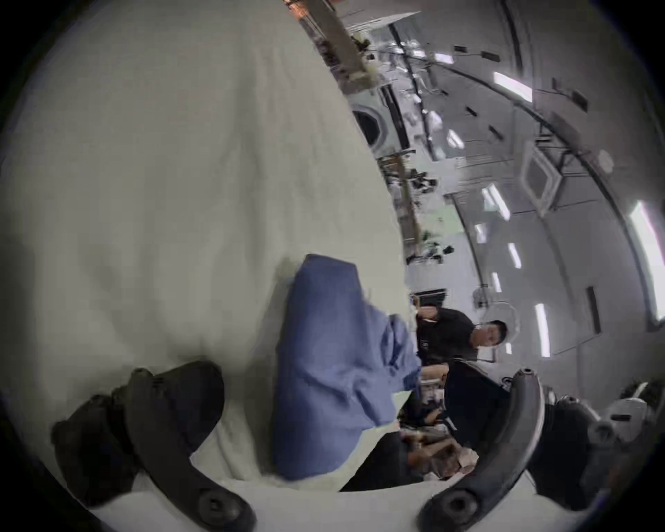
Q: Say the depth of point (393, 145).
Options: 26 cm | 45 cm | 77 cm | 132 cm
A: 132 cm
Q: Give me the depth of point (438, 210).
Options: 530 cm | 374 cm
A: 530 cm
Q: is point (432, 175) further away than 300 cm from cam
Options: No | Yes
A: Yes
